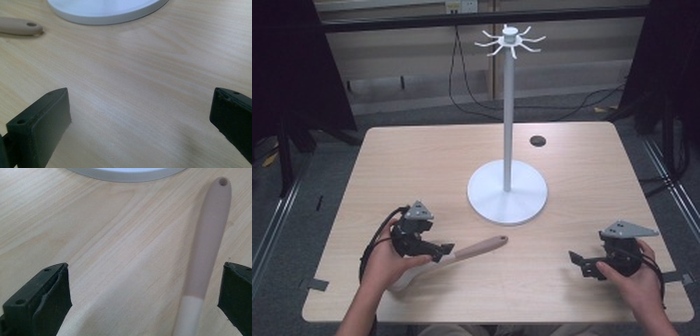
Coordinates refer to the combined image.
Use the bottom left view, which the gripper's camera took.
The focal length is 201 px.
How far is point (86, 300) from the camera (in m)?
0.150
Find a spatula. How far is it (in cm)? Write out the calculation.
Position in the image: (201, 265)
Opposite edges: (186, 272), (210, 278)
Apparent span = sqrt((210 - 186)^2 + (278 - 272)^2) = 25 px
Physical span ≈ 2.0 cm
Distance from the camera = focal length * physical span / apparent span = 201 * 2.0 / 25 = 16.1 cm
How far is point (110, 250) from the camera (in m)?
0.168
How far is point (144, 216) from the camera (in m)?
0.183
